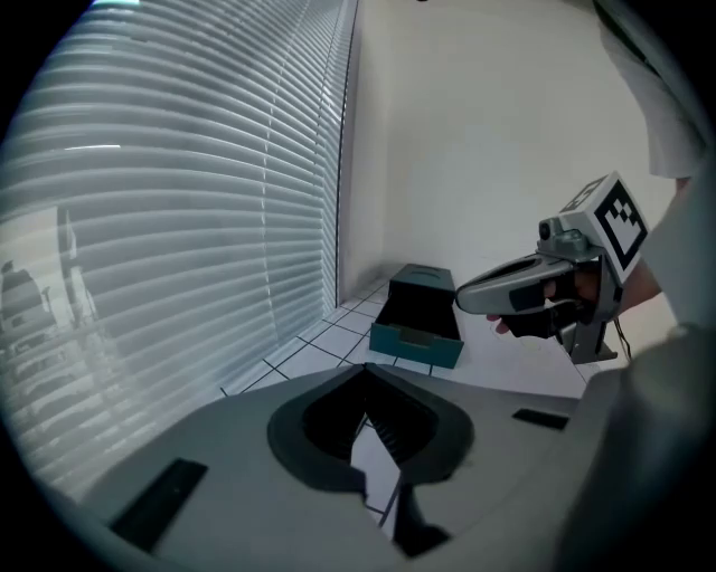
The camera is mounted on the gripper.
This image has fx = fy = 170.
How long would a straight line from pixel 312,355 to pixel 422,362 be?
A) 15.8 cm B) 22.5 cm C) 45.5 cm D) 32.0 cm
A) 15.8 cm
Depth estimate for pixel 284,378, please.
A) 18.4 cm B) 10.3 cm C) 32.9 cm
A) 18.4 cm
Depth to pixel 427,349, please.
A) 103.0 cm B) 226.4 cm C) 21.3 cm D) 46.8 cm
C) 21.3 cm
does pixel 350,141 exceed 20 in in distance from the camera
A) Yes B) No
B) No
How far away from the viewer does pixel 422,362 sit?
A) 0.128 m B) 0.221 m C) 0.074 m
B) 0.221 m
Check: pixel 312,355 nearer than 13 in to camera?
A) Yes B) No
A) Yes
